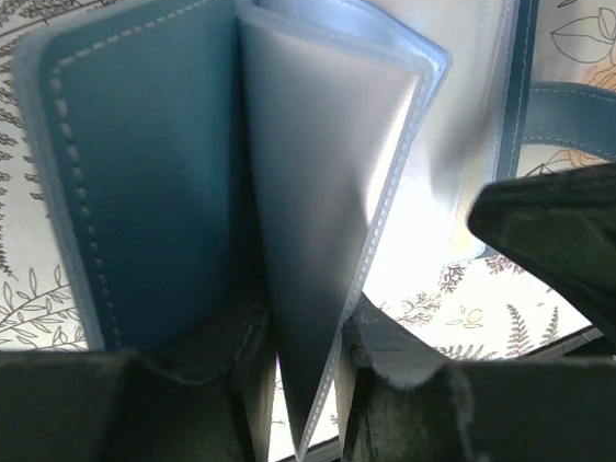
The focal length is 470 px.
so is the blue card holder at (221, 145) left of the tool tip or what Yes.
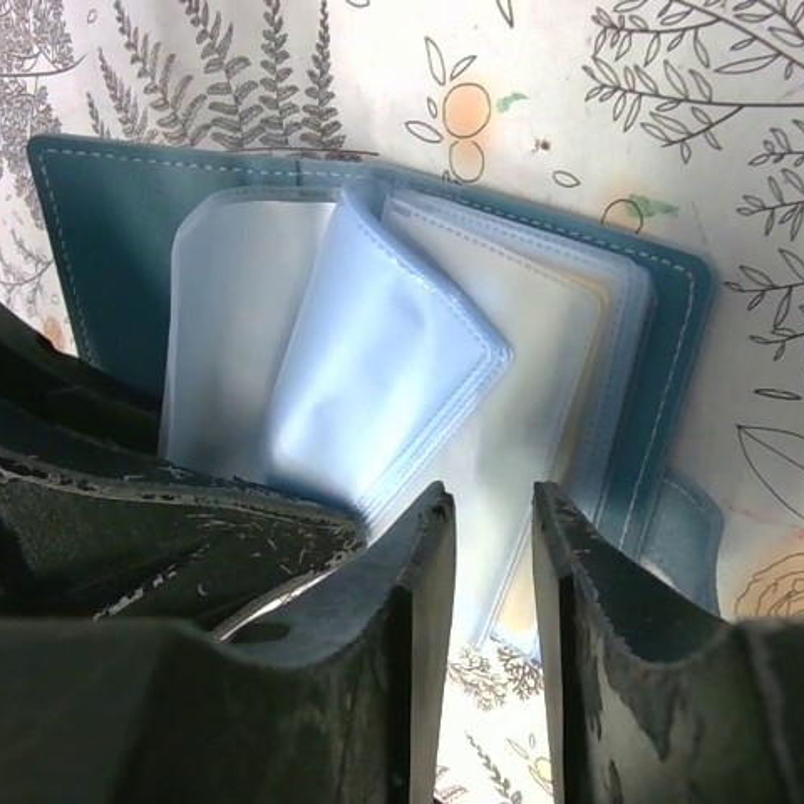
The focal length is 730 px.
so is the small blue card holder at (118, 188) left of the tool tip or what Yes.
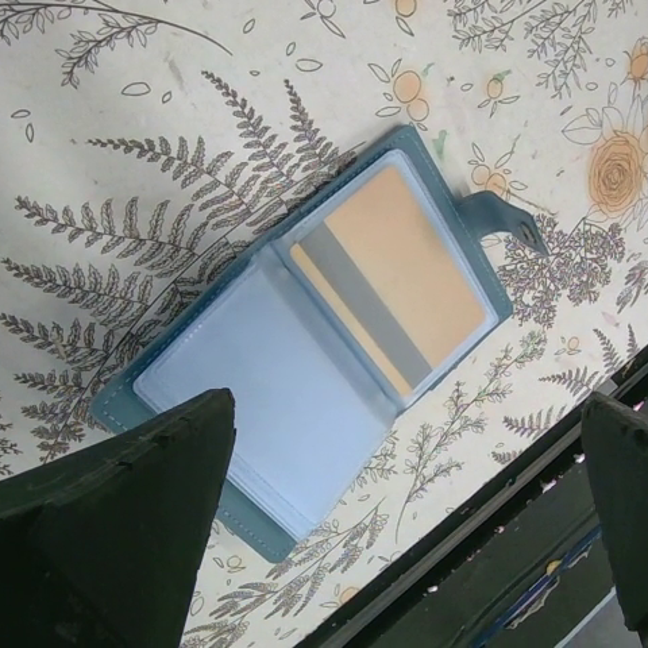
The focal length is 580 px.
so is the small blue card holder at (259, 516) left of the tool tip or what Yes.
